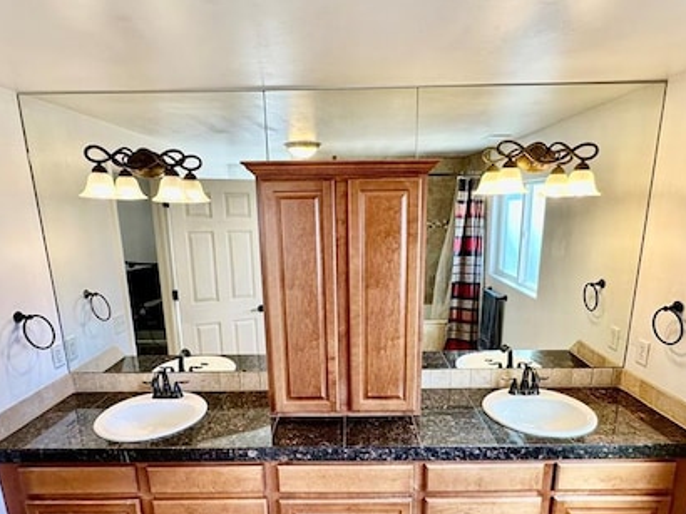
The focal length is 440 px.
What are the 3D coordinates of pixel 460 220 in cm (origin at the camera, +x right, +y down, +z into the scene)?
(59, -16, 225)

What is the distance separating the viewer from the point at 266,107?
2.11 meters

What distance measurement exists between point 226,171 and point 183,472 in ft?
4.68

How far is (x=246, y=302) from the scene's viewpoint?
2346 mm

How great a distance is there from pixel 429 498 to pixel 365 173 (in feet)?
4.49

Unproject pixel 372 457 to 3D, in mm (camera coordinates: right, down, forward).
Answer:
(120, 831, 1698)

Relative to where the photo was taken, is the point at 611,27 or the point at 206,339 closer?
the point at 611,27

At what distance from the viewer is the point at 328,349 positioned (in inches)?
74.2

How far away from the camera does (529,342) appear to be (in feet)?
7.42

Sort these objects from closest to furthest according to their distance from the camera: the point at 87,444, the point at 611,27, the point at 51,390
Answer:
1. the point at 611,27
2. the point at 87,444
3. the point at 51,390

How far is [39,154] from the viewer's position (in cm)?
213

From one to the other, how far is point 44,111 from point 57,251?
2.12ft

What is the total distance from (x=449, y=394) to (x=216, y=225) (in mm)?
1480

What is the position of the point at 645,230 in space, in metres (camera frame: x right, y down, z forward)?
(1.41, -0.11, 2.07)

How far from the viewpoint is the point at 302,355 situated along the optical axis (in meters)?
1.89

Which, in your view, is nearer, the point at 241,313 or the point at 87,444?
the point at 87,444

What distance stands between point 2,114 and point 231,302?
126cm

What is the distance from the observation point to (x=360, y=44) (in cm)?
156

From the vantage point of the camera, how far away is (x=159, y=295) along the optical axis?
2.35 meters

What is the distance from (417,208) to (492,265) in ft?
2.26

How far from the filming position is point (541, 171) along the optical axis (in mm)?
2211

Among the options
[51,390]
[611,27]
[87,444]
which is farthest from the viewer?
[51,390]

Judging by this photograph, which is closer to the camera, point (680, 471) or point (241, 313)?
point (680, 471)
